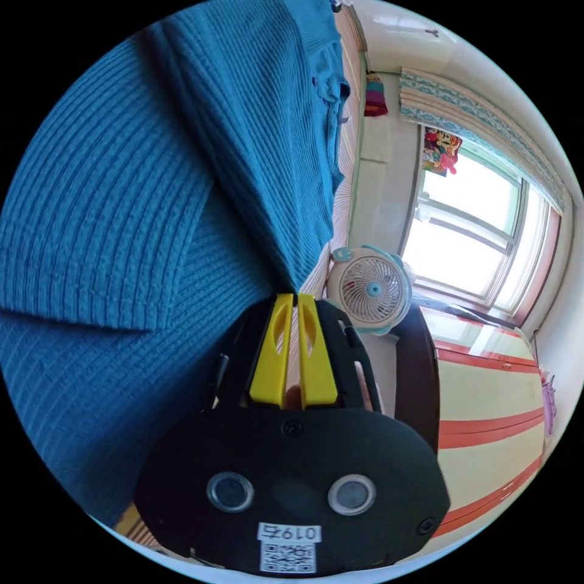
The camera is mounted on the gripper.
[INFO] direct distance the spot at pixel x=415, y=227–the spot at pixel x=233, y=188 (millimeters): 2771
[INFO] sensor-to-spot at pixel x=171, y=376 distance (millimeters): 108
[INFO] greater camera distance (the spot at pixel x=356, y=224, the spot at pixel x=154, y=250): spot at pixel x=356, y=224
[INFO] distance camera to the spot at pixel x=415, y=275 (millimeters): 2366
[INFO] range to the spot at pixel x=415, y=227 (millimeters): 2009
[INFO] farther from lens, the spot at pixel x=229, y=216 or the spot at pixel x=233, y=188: spot at pixel x=229, y=216
